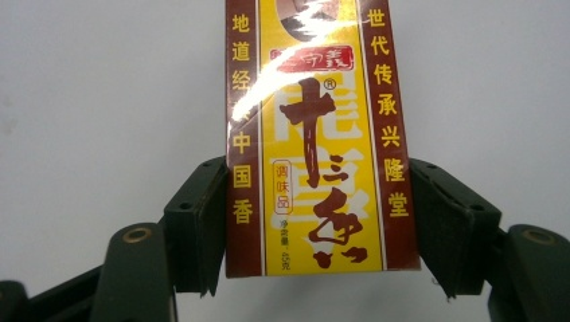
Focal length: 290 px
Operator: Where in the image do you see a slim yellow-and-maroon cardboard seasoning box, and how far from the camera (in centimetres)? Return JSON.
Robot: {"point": [316, 134], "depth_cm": 8.4}
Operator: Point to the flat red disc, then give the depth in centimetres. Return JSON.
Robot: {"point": null, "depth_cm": null}
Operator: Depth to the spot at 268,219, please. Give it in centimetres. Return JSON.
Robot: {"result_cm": 8.0}
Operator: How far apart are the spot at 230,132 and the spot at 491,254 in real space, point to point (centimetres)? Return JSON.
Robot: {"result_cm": 7.1}
